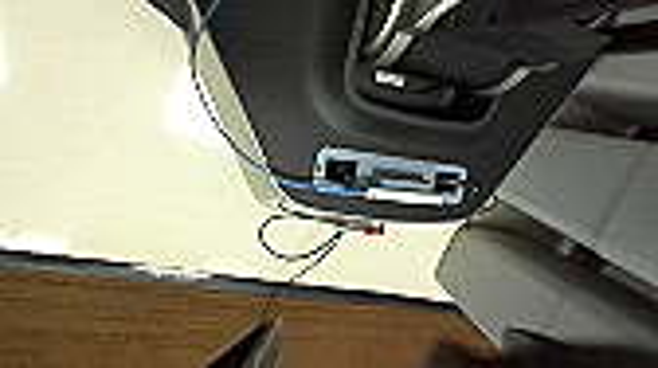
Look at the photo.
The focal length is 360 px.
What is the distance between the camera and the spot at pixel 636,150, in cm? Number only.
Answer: 65.0
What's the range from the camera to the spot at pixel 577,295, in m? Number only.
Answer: 0.689
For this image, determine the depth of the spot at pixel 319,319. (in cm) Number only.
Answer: 92.9
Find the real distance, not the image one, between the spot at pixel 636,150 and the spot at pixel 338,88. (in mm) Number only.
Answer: 615
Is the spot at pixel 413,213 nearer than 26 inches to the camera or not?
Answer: Yes.
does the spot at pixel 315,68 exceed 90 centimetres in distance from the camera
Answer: No.
